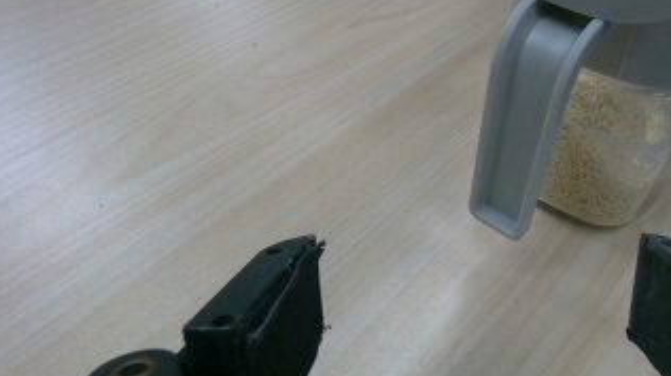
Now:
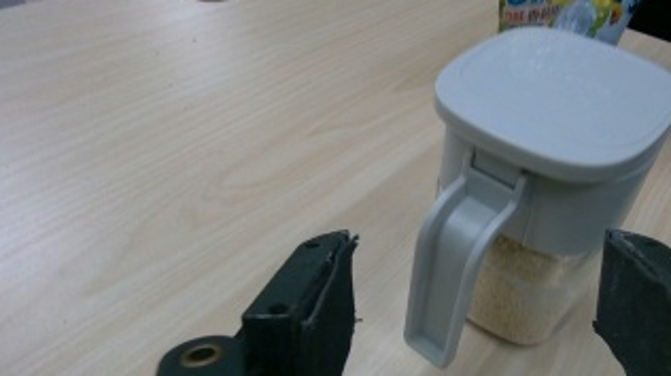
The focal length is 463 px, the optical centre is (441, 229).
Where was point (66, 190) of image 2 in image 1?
[98, 82]
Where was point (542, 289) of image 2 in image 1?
[634, 147]
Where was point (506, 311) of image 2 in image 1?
[586, 182]
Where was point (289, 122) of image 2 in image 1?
[327, 14]
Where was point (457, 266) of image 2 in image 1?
[541, 95]
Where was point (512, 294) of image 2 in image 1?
[596, 157]
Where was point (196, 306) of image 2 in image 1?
[236, 191]
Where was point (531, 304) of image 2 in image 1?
[618, 170]
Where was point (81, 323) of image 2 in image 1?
[118, 207]
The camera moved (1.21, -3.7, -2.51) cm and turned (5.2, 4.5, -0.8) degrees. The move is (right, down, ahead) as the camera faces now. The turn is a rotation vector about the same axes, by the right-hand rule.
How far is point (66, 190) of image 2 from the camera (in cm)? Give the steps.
Same point in image 1: (98, 82)
Lens distortion: small
Without the rotation = (98, 82) rotated by (-5.2, -4.5, 0.8) degrees = (50, 114)
Disparity in y = 114 - 190 = -76 px
Pixels from centre = 114 - 229 = -115 px
Depth = (focal length · move down - pixels from centre · move ahead) / disparity = (463 · (-3.7) - (-115) · (-2.51)) / (-76) = (-1713.1 - 288.65) / (-76) = -2001.75 / (-76) = 26.3 cm
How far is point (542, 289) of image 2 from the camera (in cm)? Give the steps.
Same point in image 1: (634, 147)
Lens distortion: small
Without the rotation = (634, 147) rotated by (-5.2, -4.5, 0.8) degrees = (591, 194)
Disparity in y = 194 - 289 = -95 px
Pixels from centre = 194 - 229 = -35 px
Depth = (focal length · move down - pixels from centre · move ahead) / disparity = (463 · (-3.7) - (-35) · (-2.51)) / (-95) = (-1713.1 - 87.85) / (-95) = -1800.95 / (-95) = 19.0 cm
